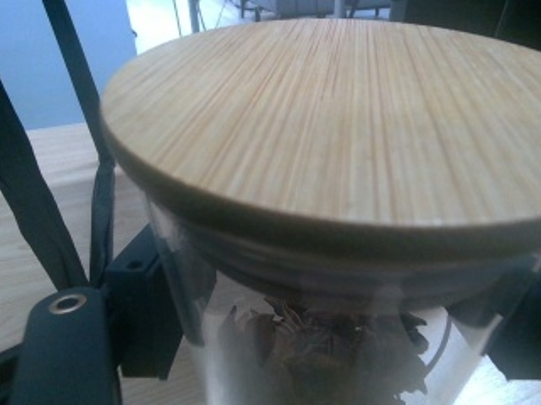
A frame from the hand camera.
Looking at the spot at pixel 142,383 and the spot at pixel 301,129, the one further back is the spot at pixel 142,383.
The depth of the spot at pixel 462,105 is 5.9 centimetres.
Of the spot at pixel 499,380 and the spot at pixel 359,130, nearest the camera position is the spot at pixel 359,130.
Of the spot at pixel 58,162 and the spot at pixel 39,174, the more remote from the camera is the spot at pixel 58,162.
